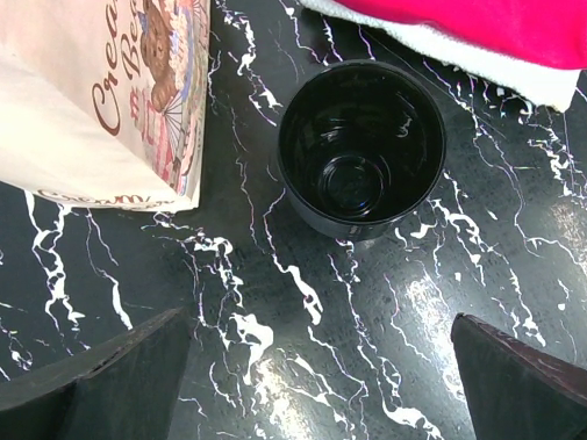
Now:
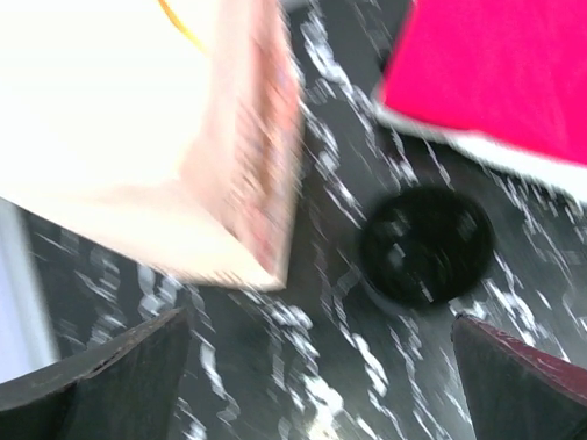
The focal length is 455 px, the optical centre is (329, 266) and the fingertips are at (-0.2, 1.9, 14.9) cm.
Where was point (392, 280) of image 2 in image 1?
[326, 196]
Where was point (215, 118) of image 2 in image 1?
out of view
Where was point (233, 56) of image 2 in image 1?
out of view
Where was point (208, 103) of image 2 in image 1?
out of view
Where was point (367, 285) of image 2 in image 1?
[298, 202]
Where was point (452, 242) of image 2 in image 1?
[394, 148]
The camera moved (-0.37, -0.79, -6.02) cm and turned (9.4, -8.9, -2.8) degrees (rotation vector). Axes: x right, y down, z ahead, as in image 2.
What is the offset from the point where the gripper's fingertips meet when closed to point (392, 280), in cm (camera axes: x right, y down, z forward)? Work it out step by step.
Same point in image 1: (326, 196)
Lens distortion: small
With the camera's turn undone = (326, 196) rotated by (-9.4, 8.9, 2.8) degrees = (399, 273)
Shift in x = 399 - 392 = 7 px, too small to triangulate
Estimated depth ≈ 38.7 cm
Right of the camera = (x - centre x) · depth / focal length = (392 - 329) · 38.7 / 455 = 5.4 cm
Down from the camera = (y - centre y) · depth / focal length = (280 - 266) · 38.7 / 455 = 1.2 cm
Offset = (right, down, depth) - fingertips = (5.4, 1.2, 38.7) - (-0.2, 1.9, 14.9) = (5.6, -0.7, 23.8) cm
Is that point where the fingertips would close? no
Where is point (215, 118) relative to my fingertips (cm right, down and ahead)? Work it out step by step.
Same point in image 1: out of view, so can't triangulate
Estimated depth ≈ 22.4 cm
Right of the camera = (x - centre x) · depth / focal length = (215 - 329) · 22.4 / 455 = -5.6 cm
Down from the camera = (y - centre y) · depth / focal length = (118 - 266) · 22.4 / 455 = -7.3 cm
Offset = (right, down, depth) - fingertips = (-5.6, -7.3, 22.4) - (-0.2, 1.9, 14.9) = (-5.4, -9.2, 7.5) cm
Is that point where the fingertips would close? no
